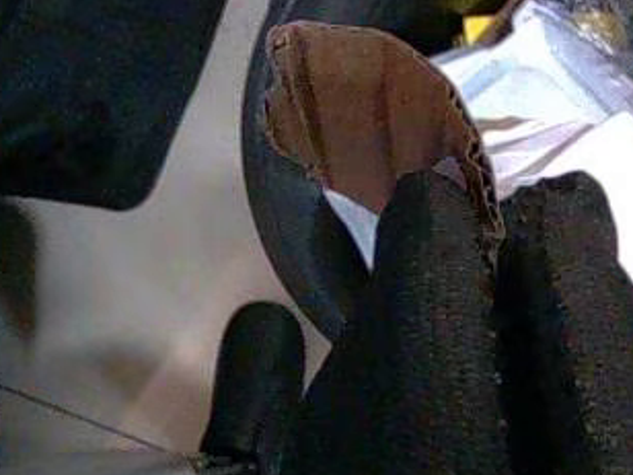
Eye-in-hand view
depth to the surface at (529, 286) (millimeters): 74
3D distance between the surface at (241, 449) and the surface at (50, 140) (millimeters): 243
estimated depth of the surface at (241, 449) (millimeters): 597
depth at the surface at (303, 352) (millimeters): 625
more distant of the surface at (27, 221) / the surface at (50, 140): surface at (27, 221)
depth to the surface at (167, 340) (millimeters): 662
